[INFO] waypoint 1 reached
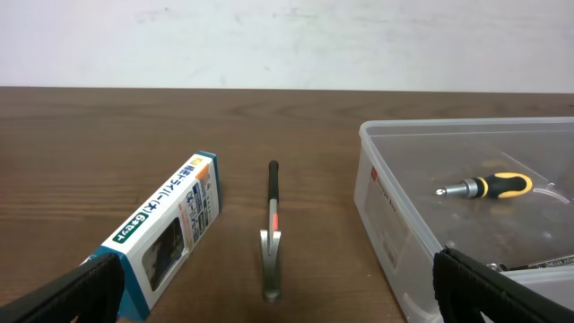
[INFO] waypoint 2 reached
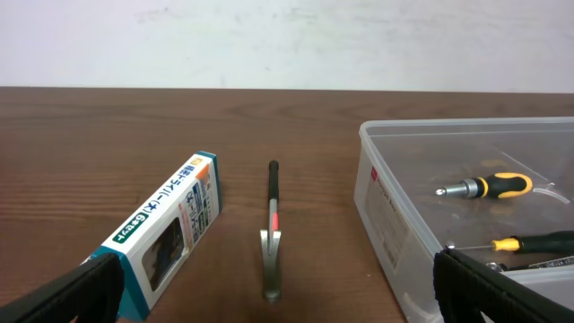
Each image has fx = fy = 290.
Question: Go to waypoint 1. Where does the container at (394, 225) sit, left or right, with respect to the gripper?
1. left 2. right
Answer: 2

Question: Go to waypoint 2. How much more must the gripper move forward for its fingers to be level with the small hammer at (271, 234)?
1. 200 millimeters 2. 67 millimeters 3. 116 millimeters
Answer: 3

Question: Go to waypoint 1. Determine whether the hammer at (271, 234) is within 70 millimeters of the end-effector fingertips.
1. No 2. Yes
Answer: 1

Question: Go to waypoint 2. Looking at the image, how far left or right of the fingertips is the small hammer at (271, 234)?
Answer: 14 millimeters left

